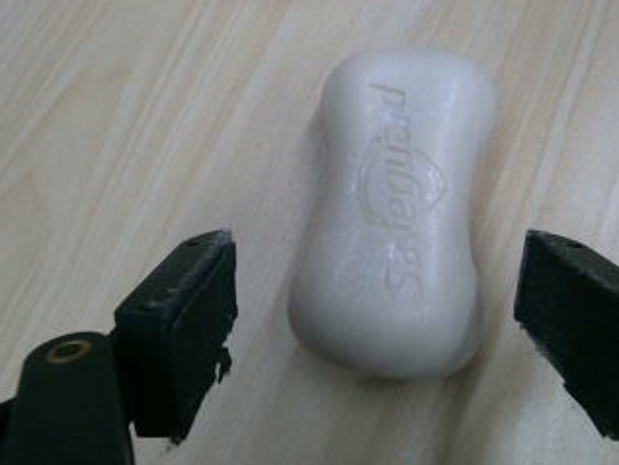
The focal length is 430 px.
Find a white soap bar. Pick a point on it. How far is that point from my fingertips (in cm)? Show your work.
Where the fingertips would meet: at (376, 258), depth ≈ 11.4 cm
White soap bar: at (383, 313), depth ≈ 10.1 cm
Forward = object depth - fingertip depth = 10.1 - 11.4 = -1.3 cm
Right of the fingertips ≈ 0.1 cm
Down from the fingertips ≈ 1.2 cm
Distance = √(forward² + right² + down²) = √((-1.3)² + 0.1² + 1.2²) = 1.8 cm
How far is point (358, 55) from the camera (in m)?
0.120
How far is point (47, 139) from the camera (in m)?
0.163
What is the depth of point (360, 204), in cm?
10.7
